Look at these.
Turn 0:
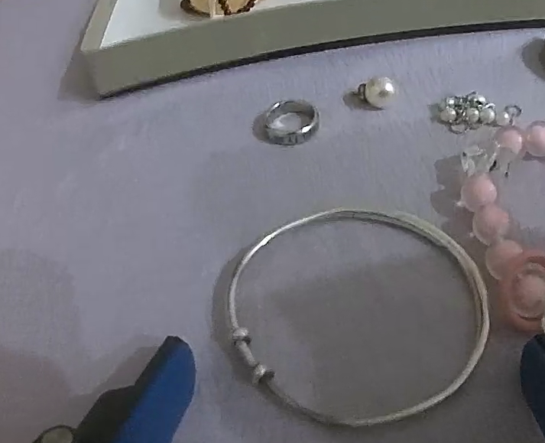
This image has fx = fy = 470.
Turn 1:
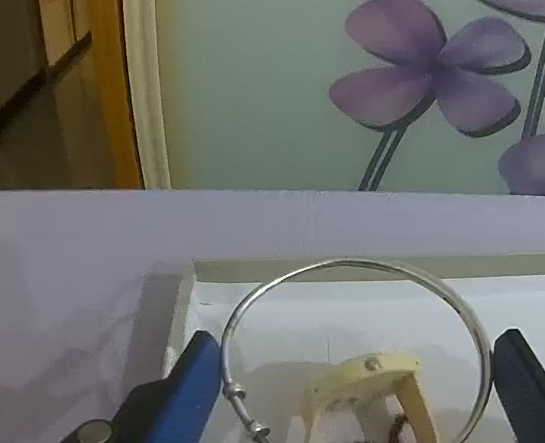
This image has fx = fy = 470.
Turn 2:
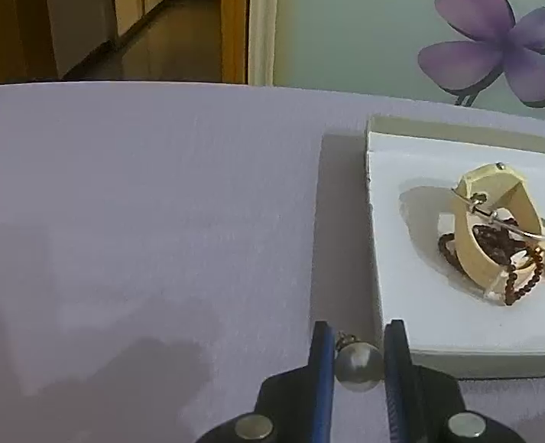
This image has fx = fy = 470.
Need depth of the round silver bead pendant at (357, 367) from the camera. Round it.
12 centimeters
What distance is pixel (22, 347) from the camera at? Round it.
20 centimeters
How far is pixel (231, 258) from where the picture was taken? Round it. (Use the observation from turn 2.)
25 centimeters
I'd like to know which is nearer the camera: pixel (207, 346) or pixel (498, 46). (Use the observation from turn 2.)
pixel (207, 346)
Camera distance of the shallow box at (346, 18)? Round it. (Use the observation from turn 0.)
20 centimeters
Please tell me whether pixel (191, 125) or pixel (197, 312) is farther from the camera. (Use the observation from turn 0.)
pixel (191, 125)
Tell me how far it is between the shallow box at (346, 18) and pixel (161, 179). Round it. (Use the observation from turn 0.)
11 centimeters
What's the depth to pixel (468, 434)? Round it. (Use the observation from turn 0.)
10 centimeters
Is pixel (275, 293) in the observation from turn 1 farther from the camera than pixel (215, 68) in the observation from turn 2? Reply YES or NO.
NO
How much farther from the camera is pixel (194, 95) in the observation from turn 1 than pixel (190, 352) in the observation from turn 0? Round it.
49 centimeters
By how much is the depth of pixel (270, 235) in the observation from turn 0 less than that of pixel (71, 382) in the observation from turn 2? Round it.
5 centimeters
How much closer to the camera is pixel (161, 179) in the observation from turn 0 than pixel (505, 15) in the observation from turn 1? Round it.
34 centimeters
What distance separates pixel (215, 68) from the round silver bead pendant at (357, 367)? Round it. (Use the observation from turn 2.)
241 centimeters
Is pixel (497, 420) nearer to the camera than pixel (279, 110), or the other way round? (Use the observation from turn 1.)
pixel (497, 420)
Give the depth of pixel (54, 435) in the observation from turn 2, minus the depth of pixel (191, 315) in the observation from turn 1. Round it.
-4 centimeters
